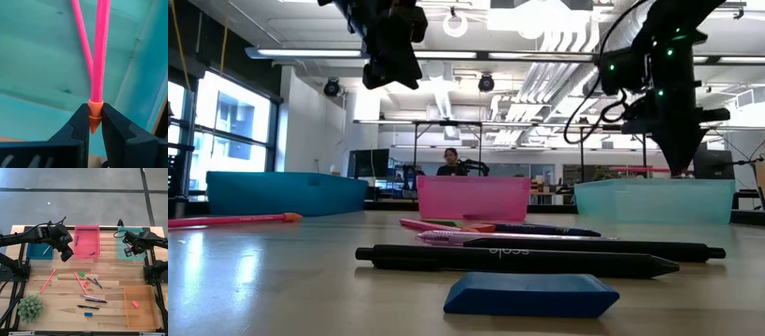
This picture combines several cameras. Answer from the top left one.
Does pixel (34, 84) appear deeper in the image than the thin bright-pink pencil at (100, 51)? yep
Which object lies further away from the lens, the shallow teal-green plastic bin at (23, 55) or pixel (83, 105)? shallow teal-green plastic bin at (23, 55)
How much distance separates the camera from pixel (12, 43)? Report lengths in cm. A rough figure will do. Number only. 16
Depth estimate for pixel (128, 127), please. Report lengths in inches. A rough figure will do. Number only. 3
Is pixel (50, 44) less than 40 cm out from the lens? yep
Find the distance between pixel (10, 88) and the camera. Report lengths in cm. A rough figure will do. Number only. 17
